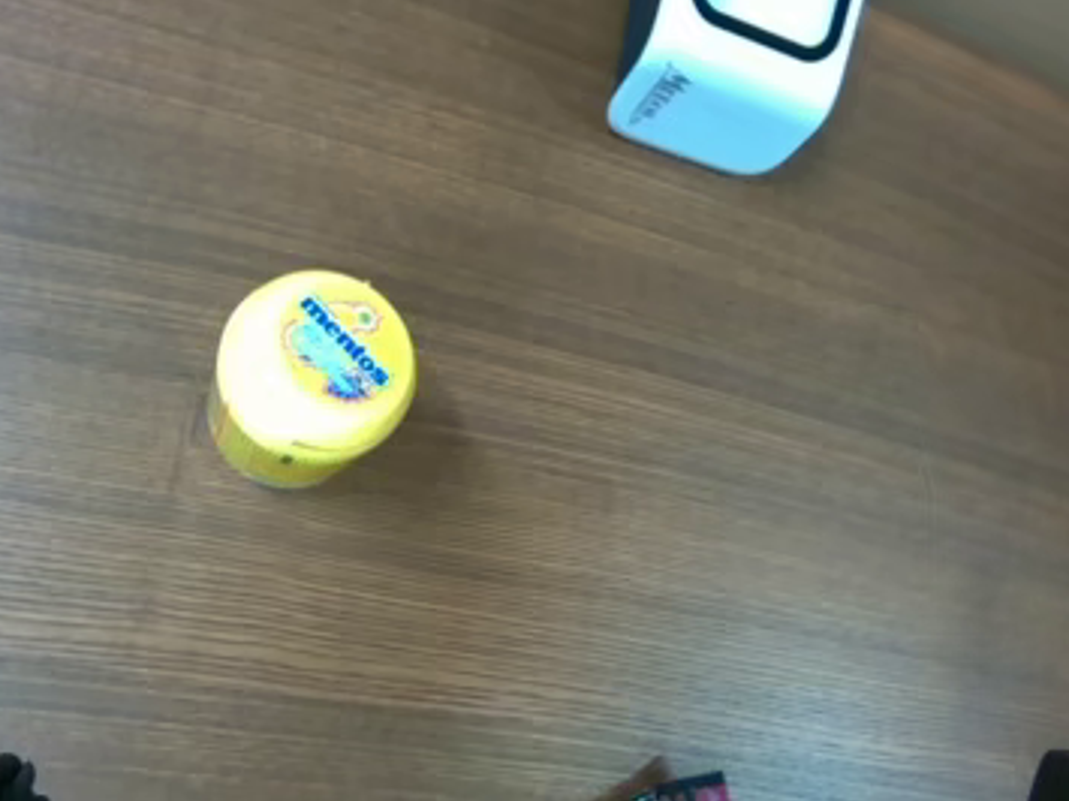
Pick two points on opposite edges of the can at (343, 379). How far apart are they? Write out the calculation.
True size ≈ 5.7 cm
Edge pixels: (215, 379), (414, 379)
Size in pixels = 414 − 215 = 199 px
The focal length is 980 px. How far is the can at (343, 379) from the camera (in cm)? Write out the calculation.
Distance = focal length × true size / size in pixels = 980 × 5.7 / 199 = 28.1 cm
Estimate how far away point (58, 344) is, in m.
0.34
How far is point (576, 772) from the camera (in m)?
0.39
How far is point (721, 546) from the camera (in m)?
0.43
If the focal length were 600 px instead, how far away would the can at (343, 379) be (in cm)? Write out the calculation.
Distance = focal length × true size / size in pixels = 600 × 5.7 / 199 = 17.2 cm
